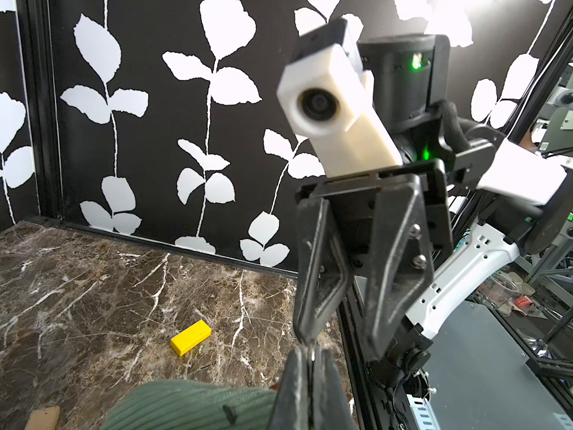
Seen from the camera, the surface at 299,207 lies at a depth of 16.0 centimetres.
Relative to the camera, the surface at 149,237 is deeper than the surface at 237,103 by 14.0 centimetres.
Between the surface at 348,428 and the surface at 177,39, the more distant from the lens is the surface at 177,39.
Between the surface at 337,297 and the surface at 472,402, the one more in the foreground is the surface at 337,297.
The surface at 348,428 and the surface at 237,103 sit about 60.4 centimetres from each other.
